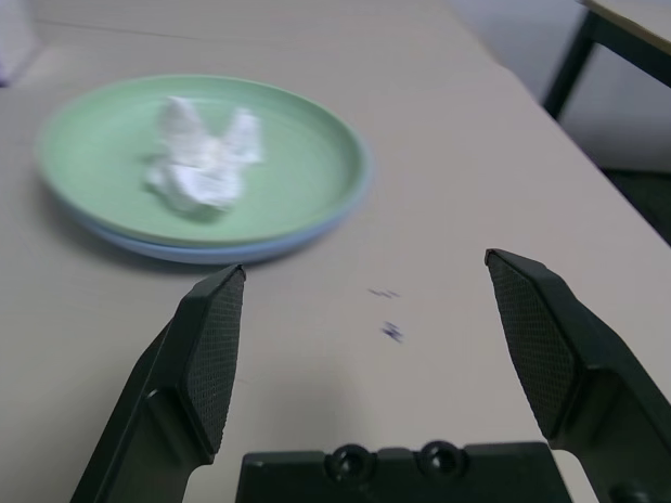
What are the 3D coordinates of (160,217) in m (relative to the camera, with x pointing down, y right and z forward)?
(-0.022, -0.110, 0.267)

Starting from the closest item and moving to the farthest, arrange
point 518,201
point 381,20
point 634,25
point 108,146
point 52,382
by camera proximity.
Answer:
point 52,382 < point 108,146 < point 518,201 < point 381,20 < point 634,25

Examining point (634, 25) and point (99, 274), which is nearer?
point (99, 274)

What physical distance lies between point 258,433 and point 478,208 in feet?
0.831

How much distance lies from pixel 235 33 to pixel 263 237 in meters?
0.411

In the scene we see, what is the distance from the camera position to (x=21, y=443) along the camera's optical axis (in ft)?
0.554

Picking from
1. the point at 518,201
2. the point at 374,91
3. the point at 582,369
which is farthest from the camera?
the point at 374,91

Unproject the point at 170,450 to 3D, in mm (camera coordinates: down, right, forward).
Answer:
(40, -33, 84)

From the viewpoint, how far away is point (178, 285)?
24.0 cm

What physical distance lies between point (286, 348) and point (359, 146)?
16.6 centimetres

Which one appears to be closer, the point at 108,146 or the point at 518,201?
the point at 108,146

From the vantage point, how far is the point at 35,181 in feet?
0.913

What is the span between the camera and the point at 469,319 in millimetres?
265

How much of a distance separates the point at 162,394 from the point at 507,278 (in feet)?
0.290

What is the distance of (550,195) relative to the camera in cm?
39.5

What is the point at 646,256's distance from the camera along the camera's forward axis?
0.355 m

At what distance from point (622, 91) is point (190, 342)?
1.543 metres

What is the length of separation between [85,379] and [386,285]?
0.171m

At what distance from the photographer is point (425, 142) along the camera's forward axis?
41.6 centimetres

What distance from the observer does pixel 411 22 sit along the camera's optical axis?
28.17 inches

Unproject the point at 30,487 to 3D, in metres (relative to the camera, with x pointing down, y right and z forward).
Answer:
(0.089, -0.115, 0.159)

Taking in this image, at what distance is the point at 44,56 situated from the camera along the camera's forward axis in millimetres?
402
